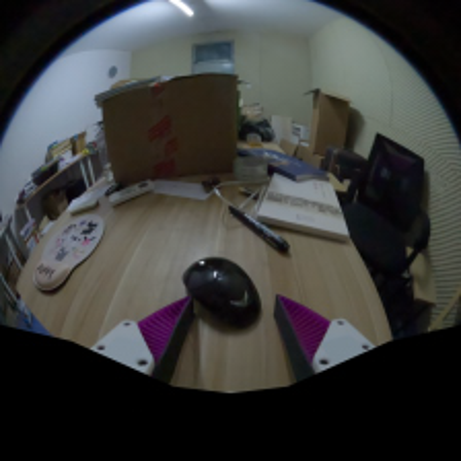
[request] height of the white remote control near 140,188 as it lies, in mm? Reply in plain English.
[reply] Its top is 20 millimetres up.
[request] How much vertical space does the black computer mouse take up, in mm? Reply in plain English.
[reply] It stands 44 millimetres high.
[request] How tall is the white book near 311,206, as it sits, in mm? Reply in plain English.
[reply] It's 19 millimetres tall.
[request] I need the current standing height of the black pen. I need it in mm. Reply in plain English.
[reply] Its top is 16 millimetres up.
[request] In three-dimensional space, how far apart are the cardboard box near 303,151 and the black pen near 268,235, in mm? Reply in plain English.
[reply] Close to 2254 millimetres.
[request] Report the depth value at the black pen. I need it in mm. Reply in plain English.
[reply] Depth: 282 millimetres.
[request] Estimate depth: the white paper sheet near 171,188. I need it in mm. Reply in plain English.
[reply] The white paper sheet near 171,188 sits about 460 millimetres away.
